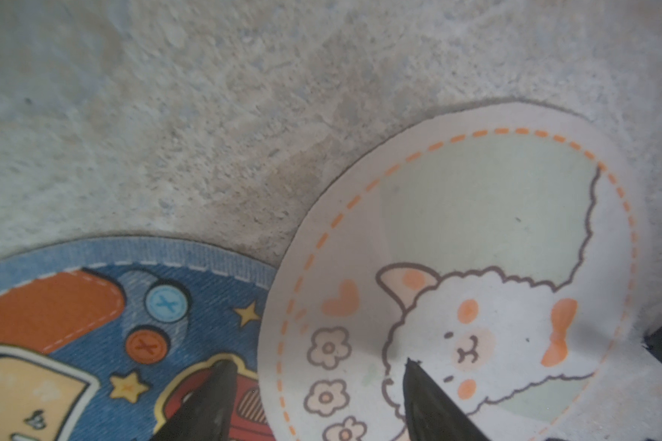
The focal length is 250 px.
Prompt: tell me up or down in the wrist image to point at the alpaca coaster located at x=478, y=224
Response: Up.

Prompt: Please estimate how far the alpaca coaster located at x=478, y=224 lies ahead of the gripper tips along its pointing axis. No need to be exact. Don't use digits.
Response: Twenty millimetres.

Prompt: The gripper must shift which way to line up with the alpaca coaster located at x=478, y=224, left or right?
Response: Right.

